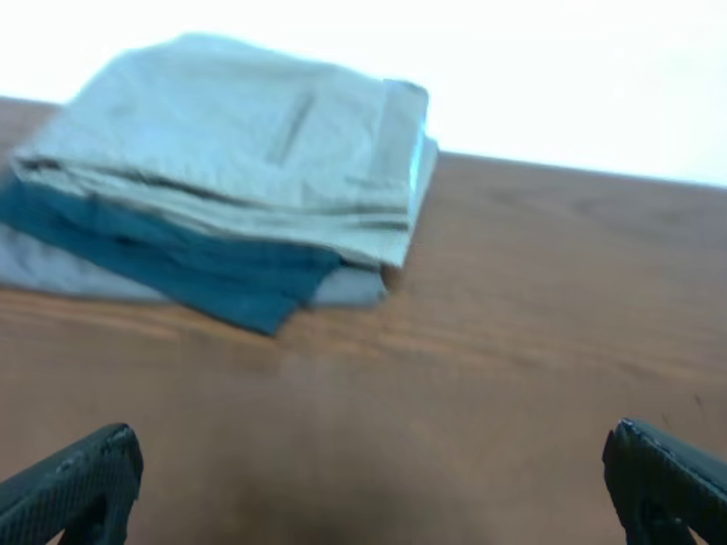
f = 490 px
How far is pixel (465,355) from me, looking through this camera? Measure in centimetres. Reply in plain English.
33.6 cm.
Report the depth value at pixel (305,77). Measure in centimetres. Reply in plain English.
47.0 cm.
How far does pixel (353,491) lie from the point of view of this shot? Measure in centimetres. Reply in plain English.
It's roughly 25.0 cm from the lens.
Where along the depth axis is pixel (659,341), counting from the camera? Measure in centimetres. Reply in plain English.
It's about 37.5 cm away.
